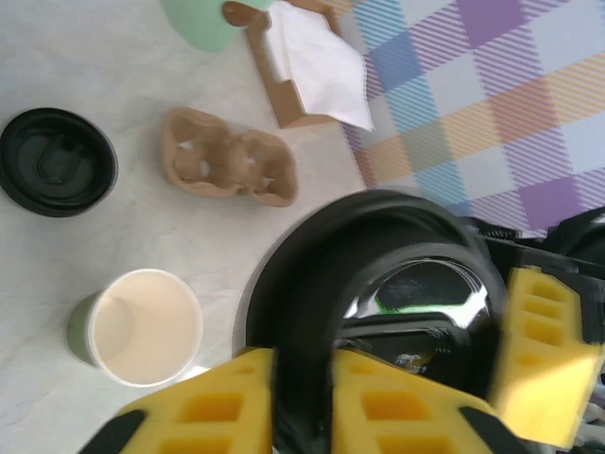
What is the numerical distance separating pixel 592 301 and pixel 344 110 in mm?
585

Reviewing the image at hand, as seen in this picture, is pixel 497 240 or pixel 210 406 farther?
pixel 497 240

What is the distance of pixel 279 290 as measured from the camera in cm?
9.6

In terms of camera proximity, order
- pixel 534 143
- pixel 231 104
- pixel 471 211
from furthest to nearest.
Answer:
pixel 471 211, pixel 534 143, pixel 231 104

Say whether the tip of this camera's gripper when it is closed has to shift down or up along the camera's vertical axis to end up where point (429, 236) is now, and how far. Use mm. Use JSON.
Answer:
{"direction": "up", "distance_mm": 33}

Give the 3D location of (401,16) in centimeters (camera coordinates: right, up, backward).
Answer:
(19.5, 39.6, -68.9)

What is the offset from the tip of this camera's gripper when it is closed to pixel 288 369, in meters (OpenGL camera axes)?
(-0.003, 0.002, 0.005)

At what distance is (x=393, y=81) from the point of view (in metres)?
0.740

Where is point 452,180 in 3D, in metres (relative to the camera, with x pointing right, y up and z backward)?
(0.313, 0.097, -0.747)

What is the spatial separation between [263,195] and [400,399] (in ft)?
1.423

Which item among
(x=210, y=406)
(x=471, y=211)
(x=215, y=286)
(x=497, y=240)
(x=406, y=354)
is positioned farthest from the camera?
(x=471, y=211)

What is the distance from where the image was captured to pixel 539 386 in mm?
101

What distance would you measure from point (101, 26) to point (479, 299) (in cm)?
48.2

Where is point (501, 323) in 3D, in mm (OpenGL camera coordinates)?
(66, -31, -119)

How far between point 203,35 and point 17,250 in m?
0.349

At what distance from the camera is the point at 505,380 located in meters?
0.102

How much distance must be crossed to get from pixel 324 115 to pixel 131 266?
0.395 meters

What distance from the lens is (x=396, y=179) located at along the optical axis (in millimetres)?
812

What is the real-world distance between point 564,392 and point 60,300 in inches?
14.66

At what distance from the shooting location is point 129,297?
36.3 centimetres

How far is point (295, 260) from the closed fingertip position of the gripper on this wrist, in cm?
2.7

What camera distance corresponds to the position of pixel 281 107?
1.960ft

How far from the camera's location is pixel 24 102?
34.6cm

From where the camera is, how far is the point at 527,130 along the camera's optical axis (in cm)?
64.4

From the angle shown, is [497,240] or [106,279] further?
[106,279]

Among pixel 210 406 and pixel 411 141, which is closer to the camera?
pixel 210 406

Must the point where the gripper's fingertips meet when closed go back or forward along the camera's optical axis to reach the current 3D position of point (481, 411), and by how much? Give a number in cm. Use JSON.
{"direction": "back", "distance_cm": 3.1}
